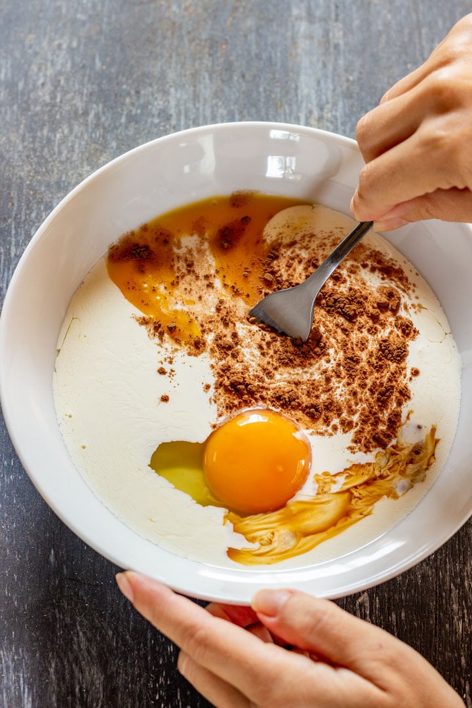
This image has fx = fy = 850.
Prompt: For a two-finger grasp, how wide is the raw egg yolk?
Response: 0.040 m.

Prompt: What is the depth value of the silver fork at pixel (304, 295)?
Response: 0.328 m.

